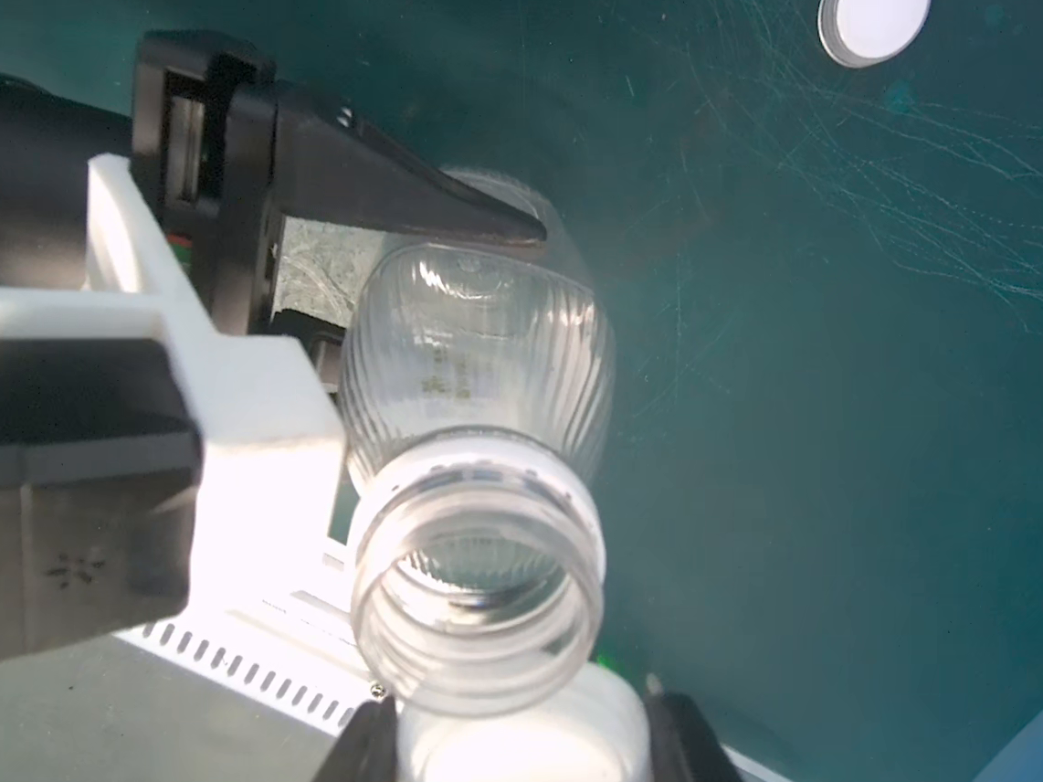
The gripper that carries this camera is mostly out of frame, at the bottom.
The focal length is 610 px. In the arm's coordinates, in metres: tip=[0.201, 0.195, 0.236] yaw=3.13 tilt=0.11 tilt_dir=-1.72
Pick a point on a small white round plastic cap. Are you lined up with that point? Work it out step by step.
Small white round plastic cap: at (875, 5)
Where the gripper would land: (508, 329)
Error right in the picture ≈ 0.151 m
Error up in the picture ≈ 0.133 m
Picture right, in the arm's axes = (cos(yaw), sin(yaw)) = (cos(3.13), sin(3.13)) = (-1.000, 0.012)
Picture up, in the arm's axes = (-sin(yaw), cos(yaw)) = (-0.012, -1.000)
Move = error right × picture right + error up × picture up = 0.151 × (-1.000, 0.012) + 0.133 × (-0.012, -1.000) = (-0.153, -0.131) m
Goal = tip + move = (0.201, 0.195) + (-0.153, -0.131) = (0.048, 0.064) m
Distance to move = √((-0.153)² + (-0.131)²) = 0.201 m
Lined up (within 0.02 m)? 0.201 ≥ 0.02, so no
